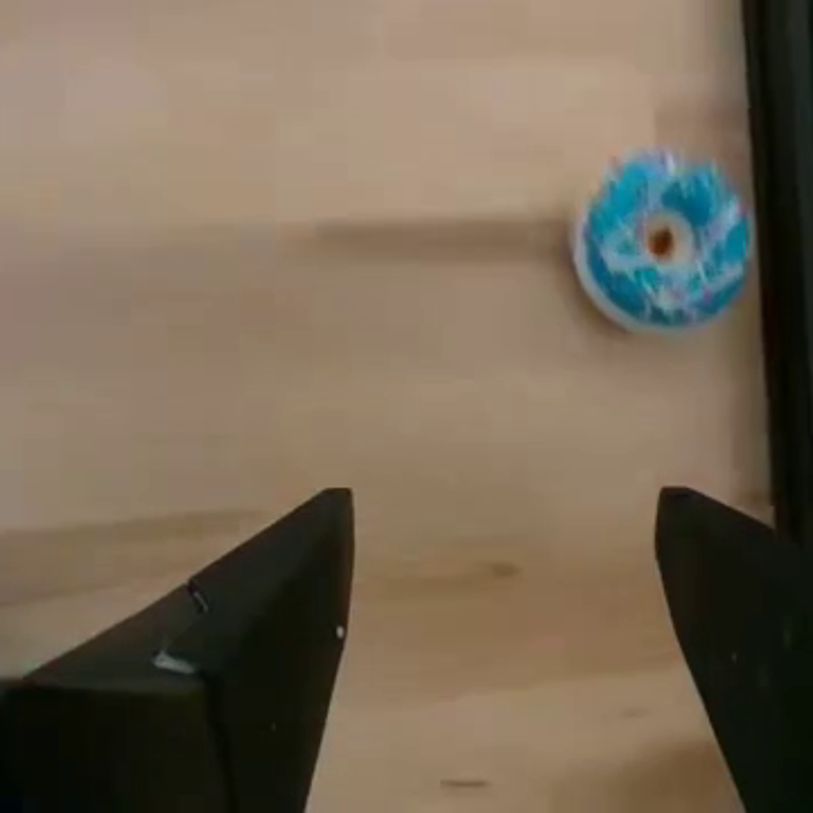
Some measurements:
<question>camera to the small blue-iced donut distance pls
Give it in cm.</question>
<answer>20.0 centimetres.</answer>
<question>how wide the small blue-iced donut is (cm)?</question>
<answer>4.9 centimetres.</answer>
